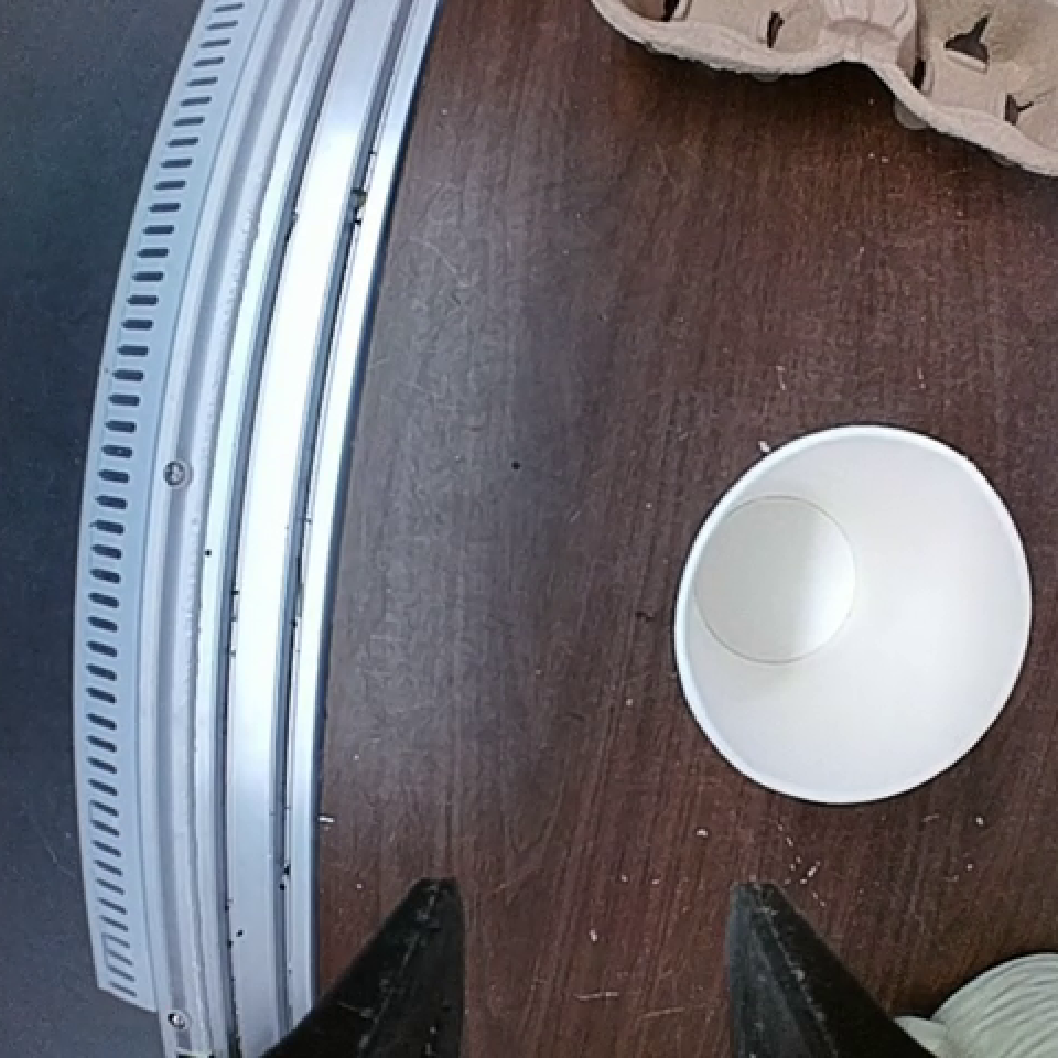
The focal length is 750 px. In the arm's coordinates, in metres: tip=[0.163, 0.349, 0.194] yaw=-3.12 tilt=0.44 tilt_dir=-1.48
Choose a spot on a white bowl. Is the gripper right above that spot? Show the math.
White bowl: at (851, 618)
Going straight down, the gripper lands at: (608, 682)
Gap right in the picture ≈ 0.089 m
Gap up in the picture ≈ 0.022 m
Picture right, in the arm's axes = (cos(yaw), sin(yaw)) = (cos(-3.12), sin(-3.12)) = (-1.000, -0.022)
Picture up, in the arm's axes = (-sin(yaw), cos(yaw)) = (0.022, -1.000)
Move = gap right × picture right + gap up × picture up = 0.089 × (-1.000, -0.022) + 0.022 × (0.022, -1.000) = (-0.089, -0.024) m
New position = tip + move = (0.163, 0.349) + (-0.089, -0.024) = (0.074, 0.325) m
Distance to move = √((-0.089)² + (-0.024)²) = 0.092 m
Lined up (within 0.02 m)? 0.092 ≥ 0.02, so no
